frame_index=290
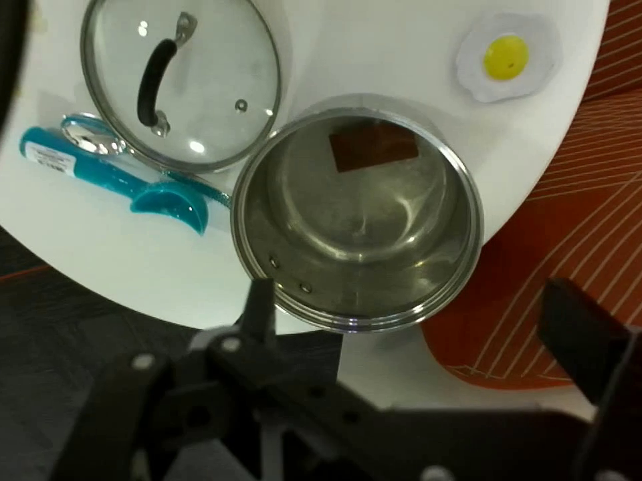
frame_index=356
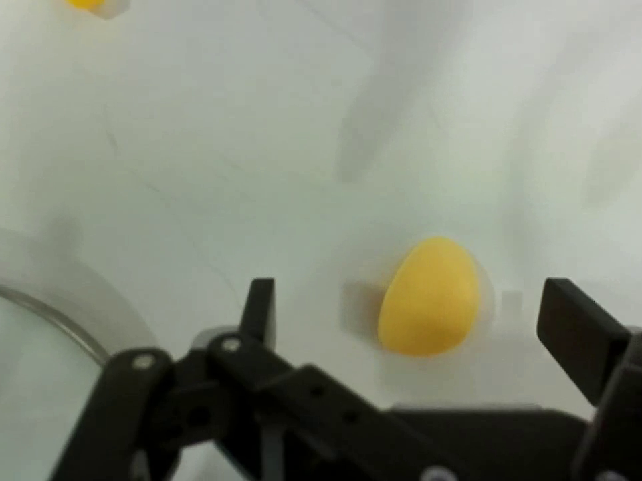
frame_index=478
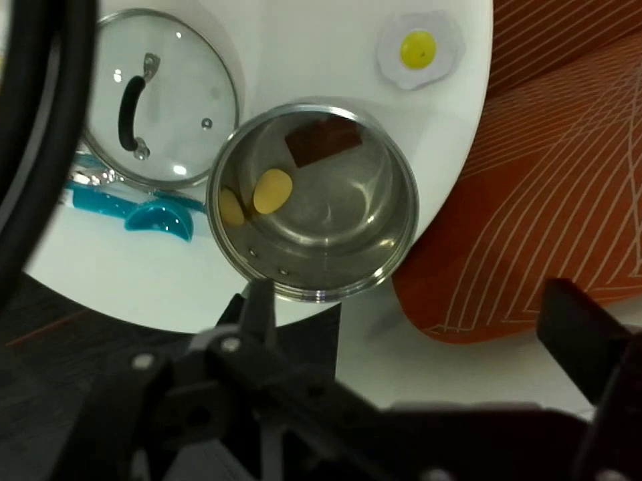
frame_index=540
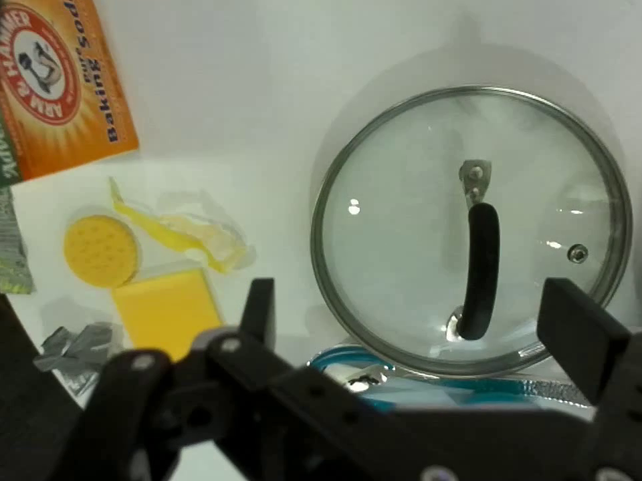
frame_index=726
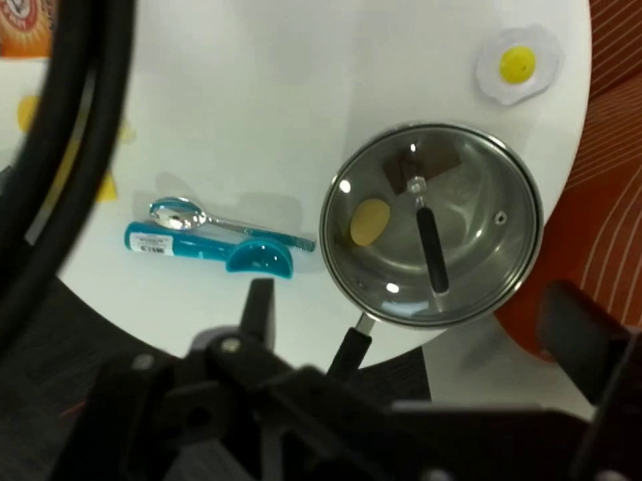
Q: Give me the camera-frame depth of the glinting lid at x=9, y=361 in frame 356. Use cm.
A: Approx. 21.2 cm
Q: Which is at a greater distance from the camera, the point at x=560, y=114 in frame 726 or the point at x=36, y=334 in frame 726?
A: The point at x=36, y=334 in frame 726
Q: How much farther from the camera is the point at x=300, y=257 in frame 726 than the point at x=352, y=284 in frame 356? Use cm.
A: 32.2 cm
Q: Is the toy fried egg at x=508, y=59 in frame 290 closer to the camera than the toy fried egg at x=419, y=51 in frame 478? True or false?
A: True
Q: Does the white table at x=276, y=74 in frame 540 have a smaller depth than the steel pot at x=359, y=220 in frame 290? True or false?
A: True
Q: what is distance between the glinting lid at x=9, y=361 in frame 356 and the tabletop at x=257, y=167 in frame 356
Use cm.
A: Approx. 14.0 cm
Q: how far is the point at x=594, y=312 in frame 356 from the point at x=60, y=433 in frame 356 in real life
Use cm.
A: Approx. 22.1 cm
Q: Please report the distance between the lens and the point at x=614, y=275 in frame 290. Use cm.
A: Approx. 42.3 cm
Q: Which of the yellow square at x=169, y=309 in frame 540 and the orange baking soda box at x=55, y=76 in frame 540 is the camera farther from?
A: The yellow square
